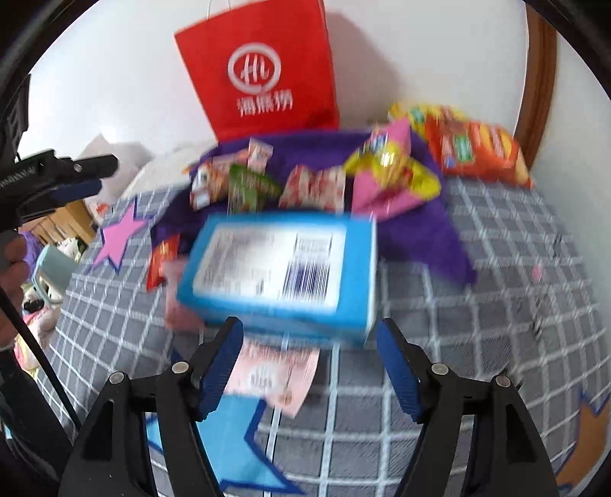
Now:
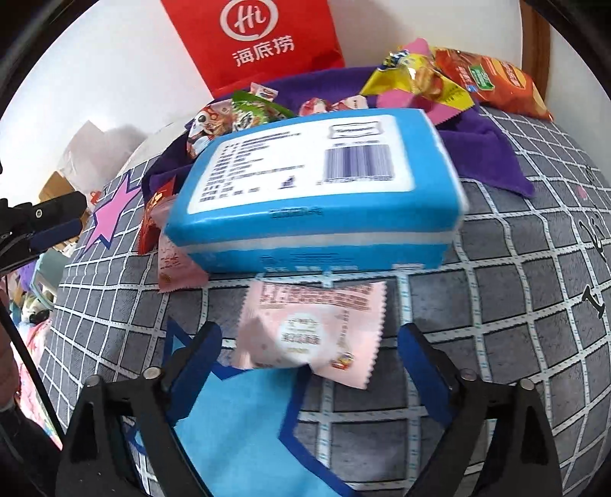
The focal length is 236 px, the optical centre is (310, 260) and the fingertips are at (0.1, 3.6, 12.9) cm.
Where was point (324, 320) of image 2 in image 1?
[277, 371]
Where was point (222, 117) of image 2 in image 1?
[221, 178]
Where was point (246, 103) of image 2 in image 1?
[241, 176]
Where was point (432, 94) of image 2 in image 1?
[400, 185]
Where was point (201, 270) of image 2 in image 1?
[199, 317]
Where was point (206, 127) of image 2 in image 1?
[207, 186]
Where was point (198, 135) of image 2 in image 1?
[199, 190]
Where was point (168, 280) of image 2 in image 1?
[173, 321]
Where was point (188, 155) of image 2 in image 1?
[190, 207]
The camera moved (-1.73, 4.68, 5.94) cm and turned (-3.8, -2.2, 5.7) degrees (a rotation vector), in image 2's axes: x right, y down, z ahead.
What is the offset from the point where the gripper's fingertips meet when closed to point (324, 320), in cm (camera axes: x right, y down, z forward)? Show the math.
Same point in image 1: (277, 371)
Lens distortion: too large to triangulate
Estimated depth ≈ 10.8 cm
Right of the camera = (x − centre x) × depth / focal length = (324 − 310) × 10.8 / 236 = 0.6 cm
Down from the camera = (y − centre y) × depth / focal length = (320 − 260) × 10.8 / 236 = 2.7 cm
Offset = (right, down, depth) − fingertips = (0.6, 2.7, 10.8) − (0.1, 3.6, 12.9) = (0.5, -0.9, -2.1) cm
Between the fingers? maybe
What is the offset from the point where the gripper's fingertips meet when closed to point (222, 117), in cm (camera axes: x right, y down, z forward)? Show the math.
Same point in image 1: (221, 178)
Lens distortion: too large to triangulate
Estimated depth ≈ 22.6 cm
Right of the camera ≈ -10.3 cm
Down from the camera ≈ -16.8 cm
Offset = (right, down, depth) − fingertips = (-10.3, -16.8, 22.6) − (0.1, 3.6, 12.9) = (-10.4, -20.4, 9.7) cm
Between the fingers? no
